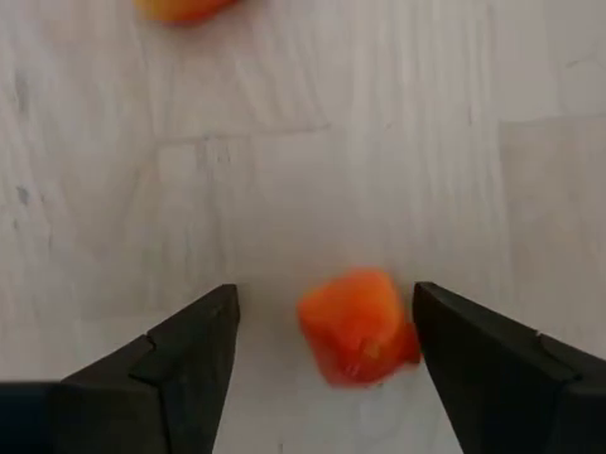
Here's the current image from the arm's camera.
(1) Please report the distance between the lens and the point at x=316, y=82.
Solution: 10.7 centimeters
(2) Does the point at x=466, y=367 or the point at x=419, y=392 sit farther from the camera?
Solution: the point at x=419, y=392
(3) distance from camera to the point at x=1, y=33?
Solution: 10.0 centimeters
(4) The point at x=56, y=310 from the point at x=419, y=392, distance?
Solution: 9.7 centimeters
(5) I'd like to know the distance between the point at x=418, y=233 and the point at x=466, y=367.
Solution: 3.8 centimeters
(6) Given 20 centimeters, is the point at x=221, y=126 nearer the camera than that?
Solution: yes
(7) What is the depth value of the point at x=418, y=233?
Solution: 10.9 centimeters
